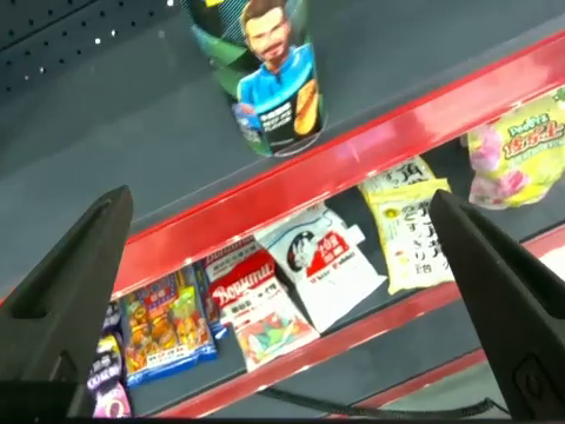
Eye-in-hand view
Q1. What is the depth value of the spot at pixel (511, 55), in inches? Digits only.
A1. 11.1

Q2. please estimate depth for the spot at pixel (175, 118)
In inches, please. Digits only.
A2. 13.5

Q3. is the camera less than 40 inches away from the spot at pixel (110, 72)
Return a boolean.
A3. True

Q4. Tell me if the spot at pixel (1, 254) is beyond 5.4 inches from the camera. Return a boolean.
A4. True

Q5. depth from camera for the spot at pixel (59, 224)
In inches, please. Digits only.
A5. 11.9

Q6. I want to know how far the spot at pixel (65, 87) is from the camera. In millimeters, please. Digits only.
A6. 434

